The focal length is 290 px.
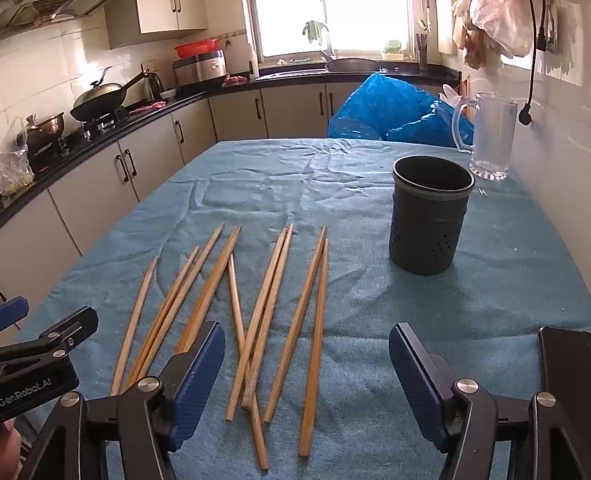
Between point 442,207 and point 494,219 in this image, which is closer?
point 442,207

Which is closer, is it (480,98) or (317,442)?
(317,442)

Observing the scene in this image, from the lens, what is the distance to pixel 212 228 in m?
0.391

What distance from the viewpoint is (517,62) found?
51.9 centimetres

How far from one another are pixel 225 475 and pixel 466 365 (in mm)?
199

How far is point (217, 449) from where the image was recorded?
6.33 inches

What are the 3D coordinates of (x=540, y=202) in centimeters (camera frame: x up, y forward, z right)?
(9.5, 50.5, 57.4)

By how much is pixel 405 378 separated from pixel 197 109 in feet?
5.746

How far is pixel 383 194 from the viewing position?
1.361 ft

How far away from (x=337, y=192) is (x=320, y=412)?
1.056 feet

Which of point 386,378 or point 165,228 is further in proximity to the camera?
point 165,228

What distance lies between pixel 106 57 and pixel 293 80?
1.220 metres

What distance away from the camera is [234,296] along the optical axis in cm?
27.8

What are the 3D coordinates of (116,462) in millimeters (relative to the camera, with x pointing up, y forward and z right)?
(-168, 142, -141)

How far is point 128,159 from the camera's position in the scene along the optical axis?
109.5 centimetres

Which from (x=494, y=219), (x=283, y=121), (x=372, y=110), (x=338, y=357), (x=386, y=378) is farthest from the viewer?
(x=283, y=121)

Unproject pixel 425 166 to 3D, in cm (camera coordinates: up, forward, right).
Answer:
(7.9, 28.0, 13.6)

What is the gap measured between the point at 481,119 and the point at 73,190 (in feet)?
4.035

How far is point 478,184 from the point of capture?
42.0cm

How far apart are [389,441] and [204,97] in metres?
1.832

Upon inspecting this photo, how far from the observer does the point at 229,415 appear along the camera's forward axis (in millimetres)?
176

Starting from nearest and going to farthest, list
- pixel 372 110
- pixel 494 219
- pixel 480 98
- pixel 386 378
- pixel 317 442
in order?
1. pixel 317 442
2. pixel 386 378
3. pixel 494 219
4. pixel 480 98
5. pixel 372 110

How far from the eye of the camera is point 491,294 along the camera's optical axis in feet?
0.796
